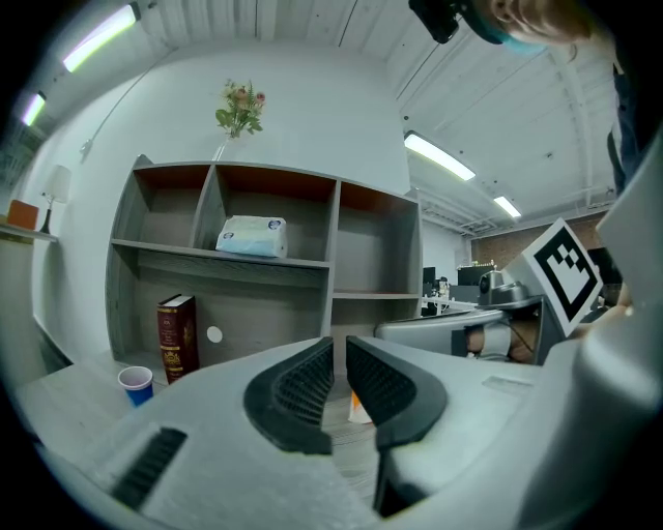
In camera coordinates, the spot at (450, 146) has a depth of 61 in.
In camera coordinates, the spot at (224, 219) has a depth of 15 in.
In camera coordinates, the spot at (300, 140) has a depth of 19 in.
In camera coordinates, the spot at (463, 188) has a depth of 91 in.
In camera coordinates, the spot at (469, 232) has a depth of 152 in.
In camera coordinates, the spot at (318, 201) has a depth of 18 in.
